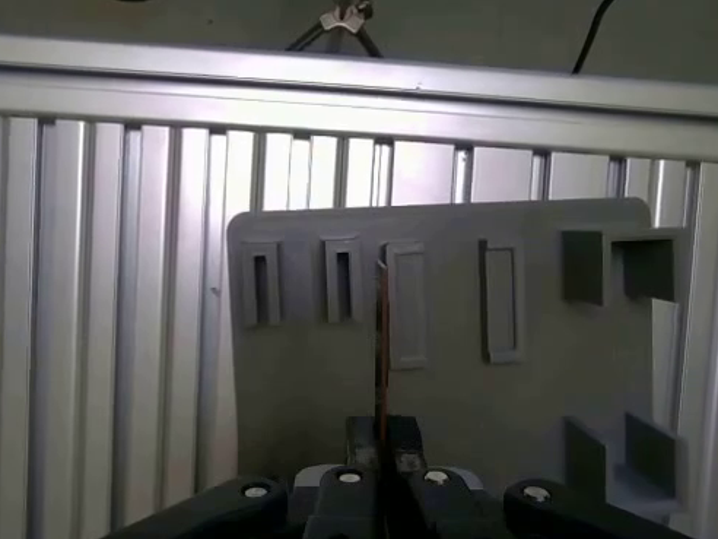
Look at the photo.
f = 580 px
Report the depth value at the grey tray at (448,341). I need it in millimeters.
approximately 280 millimeters
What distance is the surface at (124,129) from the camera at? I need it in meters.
approximately 0.265 meters
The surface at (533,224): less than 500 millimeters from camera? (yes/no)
yes
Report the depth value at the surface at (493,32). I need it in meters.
approximately 1.100 meters
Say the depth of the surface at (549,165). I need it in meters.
approximately 0.288 meters
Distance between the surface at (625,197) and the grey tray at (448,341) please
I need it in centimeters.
approximately 11.3 centimeters
